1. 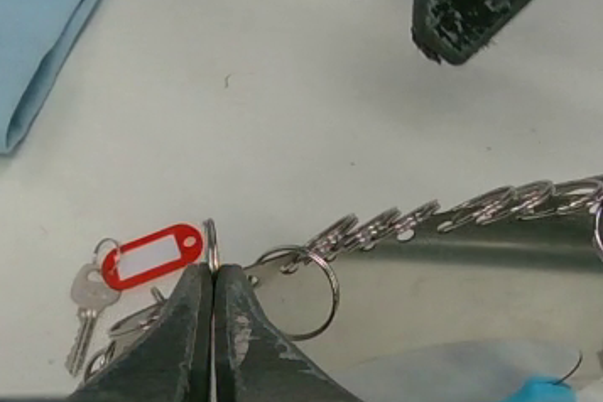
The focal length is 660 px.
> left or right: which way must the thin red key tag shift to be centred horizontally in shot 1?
Right.
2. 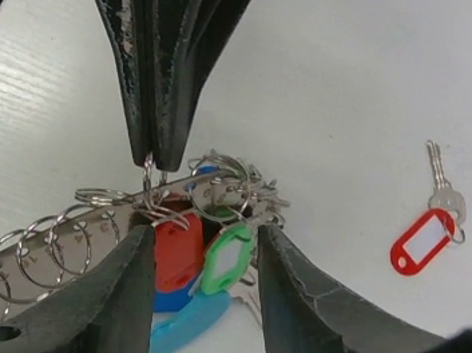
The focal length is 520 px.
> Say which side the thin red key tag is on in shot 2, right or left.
Right.
